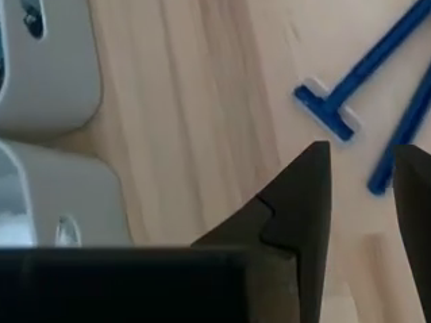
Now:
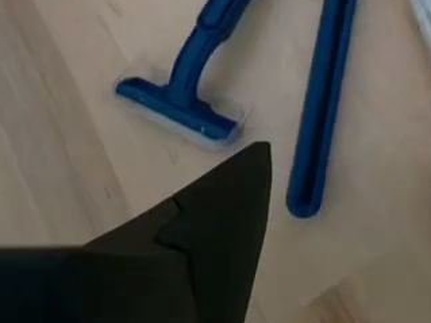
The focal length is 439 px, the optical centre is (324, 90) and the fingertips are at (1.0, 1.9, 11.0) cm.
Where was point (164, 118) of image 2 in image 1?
[315, 116]
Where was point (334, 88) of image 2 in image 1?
[413, 135]
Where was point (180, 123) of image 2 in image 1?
[324, 122]
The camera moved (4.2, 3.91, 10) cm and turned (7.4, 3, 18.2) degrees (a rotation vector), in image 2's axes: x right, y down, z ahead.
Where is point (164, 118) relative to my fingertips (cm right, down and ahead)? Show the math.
Match in image 1: (315, 116)
Lens distortion: small
With the camera's turn undone = (315, 116) rotated by (-7.4, -3, -18.2) degrees = (310, 178)
Disparity in x = 310 - 164 = 146 px
Pixels from centre = 310 - 324 = -14 px
Depth = (focal length * move right - pixels from centre * move ahead) / disparity = (439 * 4.2 - (-14) * 10) / 146 = (1843.8 - (-140)) / 146 = 1983.8 / 146 = 13.6 cm
Right of the camera = (x - centre x) * depth / focal length = (164 - 324) * 13.6 / 439 = -5.0 cm
Down from the camera = (y - centre y) * depth / focal length = (118 - 90) * 13.6 / 439 = 0.9 cm
Offset = (right, down, depth) - fingertips = (-5.0, 0.9, 13.6) - (1.0, 1.9, 11.0) = (-6.0, -1.0, 2.6) cm
Would the fingertips close on that exact spot? no
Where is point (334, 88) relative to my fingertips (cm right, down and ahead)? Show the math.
Match in image 1: (413, 135)
Lens distortion: small
With the camera's turn undone = (413, 135) rotated by (-7.4, -3, -18.2) degrees = (410, 165)
Disparity in y = 165 - 88 = 77 px
Pixels from centre = 165 - 90 = 75 px
Depth = (focal length * move down - pixels from centre * move ahead) / disparity = (439 * 3.91 - 75 * 10) / 77 = (1716.49 - 750) / 77 = 966.49 / 77 = 12.6 cm
Right of the camera = (x - centre x) * depth / focal length = (334 - 324) * 12.6 / 439 = 0.3 cm
Down from the camera = (y - centre y) * depth / focal length = (88 - 90) * 12.6 / 439 = -0.1 cm
Offset = (right, down, depth) - fingertips = (0.3, -0.1, 12.6) - (1.0, 1.9, 11.0) = (-0.7, -2.0, 1.6) cm
Would the fingertips close on that exact spot? no
